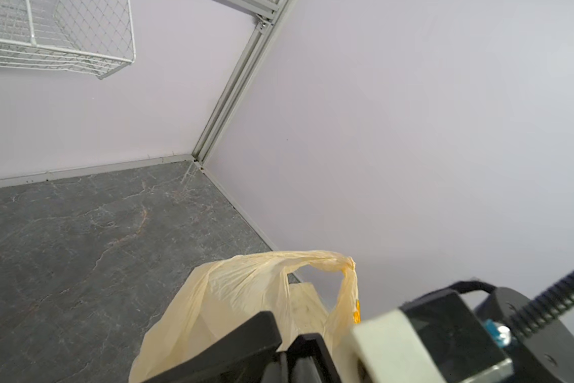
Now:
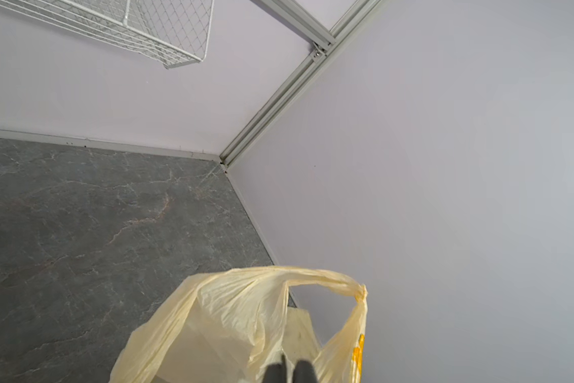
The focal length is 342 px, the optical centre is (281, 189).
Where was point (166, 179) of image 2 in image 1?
[140, 191]
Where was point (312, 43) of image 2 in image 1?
[255, 15]
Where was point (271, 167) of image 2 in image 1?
[245, 151]
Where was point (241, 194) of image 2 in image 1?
[222, 186]
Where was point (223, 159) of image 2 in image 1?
[196, 156]
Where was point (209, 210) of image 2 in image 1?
[192, 210]
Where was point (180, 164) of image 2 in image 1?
[151, 172]
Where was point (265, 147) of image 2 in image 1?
[234, 134]
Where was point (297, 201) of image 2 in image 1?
[277, 178]
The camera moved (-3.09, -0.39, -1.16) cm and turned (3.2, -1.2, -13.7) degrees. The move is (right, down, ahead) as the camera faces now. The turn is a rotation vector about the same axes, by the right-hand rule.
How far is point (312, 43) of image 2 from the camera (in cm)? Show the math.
Same point in image 1: (255, 15)
Lens distortion: small, but non-square pixels can throw off triangulation
Depth by eye ≈ 79.5 cm
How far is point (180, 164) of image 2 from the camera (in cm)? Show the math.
Same point in image 1: (151, 172)
Lens distortion: small
With the camera's turn undone = (151, 172) rotated by (-3.2, 1.2, 13.7) degrees = (165, 162)
Parallax in x = 165 - 180 = -15 px
Pixels from centre = 165 - 281 = -116 px
Depth = (focal length * move right - pixels from centre * move ahead) / parallax = (342 * (-3.09) - (-116) * (-1.16)) / (-15) = (-1056.78 - 134.56) / (-15) = -1191.34 / (-15) = 79.4 cm
